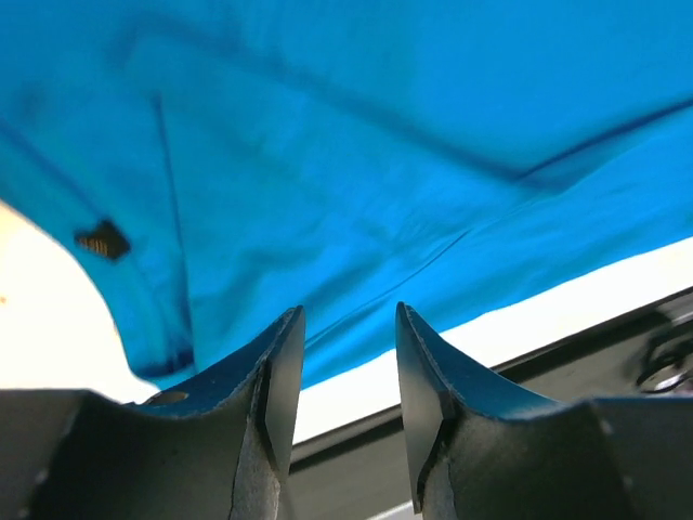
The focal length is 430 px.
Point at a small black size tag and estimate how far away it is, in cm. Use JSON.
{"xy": [104, 241], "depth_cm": 18.4}
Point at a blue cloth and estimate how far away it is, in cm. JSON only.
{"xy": [340, 157], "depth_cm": 19.6}
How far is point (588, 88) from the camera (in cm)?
21.9
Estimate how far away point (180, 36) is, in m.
0.154
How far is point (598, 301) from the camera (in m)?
0.333
